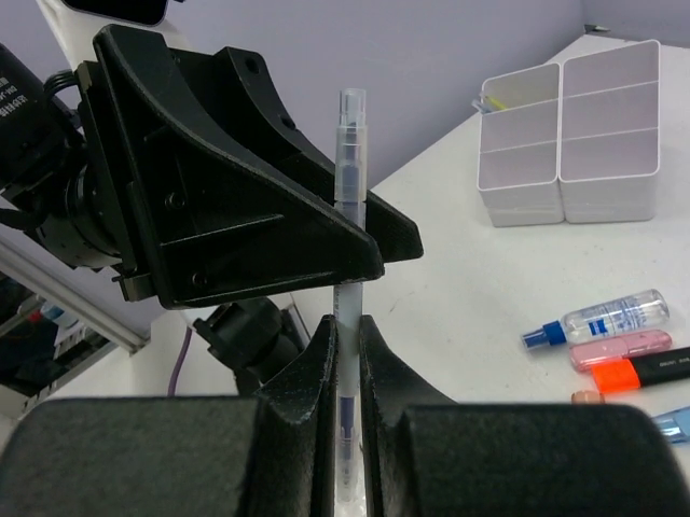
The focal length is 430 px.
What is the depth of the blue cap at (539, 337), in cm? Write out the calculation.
Physical span ~ 3.9 cm
Endpoints: (524, 343), (562, 330)
Span in pixels = sqrt((562 - 524)**2 + (343 - 330)**2) = 40 px
Distance = focal length * physical span / span in pixels = 430 * 3.9 / 40 = 41.9 cm
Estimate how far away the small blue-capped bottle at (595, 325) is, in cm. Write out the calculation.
Physical span ~ 3.0 cm
Endpoints: (590, 307), (599, 338)
Span in pixels = sqrt((599 - 590)**2 + (338 - 307)**2) = 32 px
Distance = focal length * physical span / span in pixels = 430 * 3.0 / 32 = 40.3 cm
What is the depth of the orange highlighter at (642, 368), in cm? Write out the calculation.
Physical span ~ 2.4 cm
Endpoints: (640, 357), (645, 385)
Span in pixels = sqrt((645 - 640)**2 + (385 - 357)**2) = 28 px
Distance = focal length * physical span / span in pixels = 430 * 2.4 / 28 = 36.9 cm
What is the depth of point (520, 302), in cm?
48.3
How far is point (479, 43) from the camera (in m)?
0.749
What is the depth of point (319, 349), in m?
0.107
